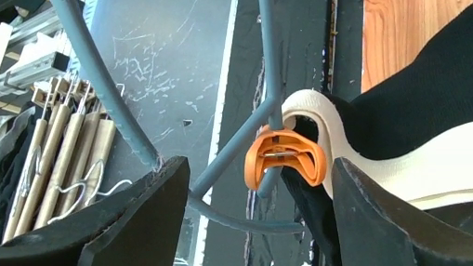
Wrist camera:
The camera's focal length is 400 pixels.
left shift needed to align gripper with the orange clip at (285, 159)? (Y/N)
N
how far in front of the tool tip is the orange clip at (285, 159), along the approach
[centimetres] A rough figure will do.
around 2 centimetres
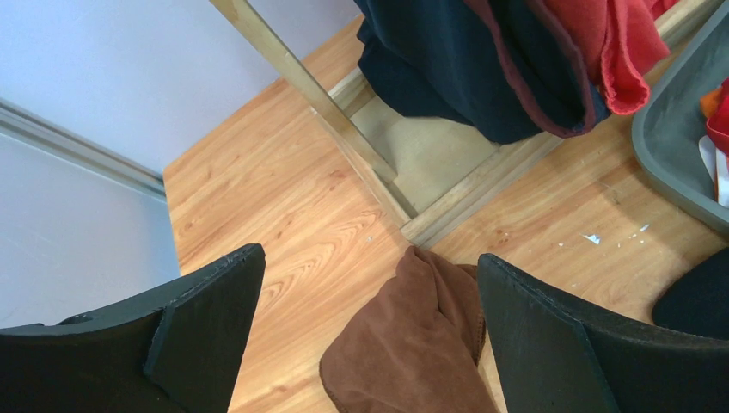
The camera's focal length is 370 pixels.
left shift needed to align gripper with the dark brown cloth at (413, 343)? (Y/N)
N
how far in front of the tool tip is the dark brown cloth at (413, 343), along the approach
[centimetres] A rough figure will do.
around 4 centimetres
